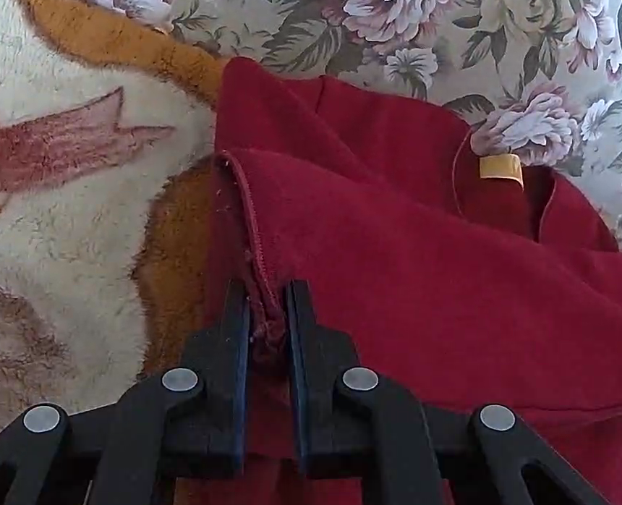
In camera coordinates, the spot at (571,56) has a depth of 0.238 meters.
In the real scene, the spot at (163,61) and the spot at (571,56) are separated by 0.255 meters, point to point.
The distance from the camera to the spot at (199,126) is 0.207 meters.
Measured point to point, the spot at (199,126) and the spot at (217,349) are 0.146 meters apart.
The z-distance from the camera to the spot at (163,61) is 0.206 meters.
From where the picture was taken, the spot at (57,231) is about 0.145 meters away.
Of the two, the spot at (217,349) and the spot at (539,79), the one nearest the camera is the spot at (217,349).
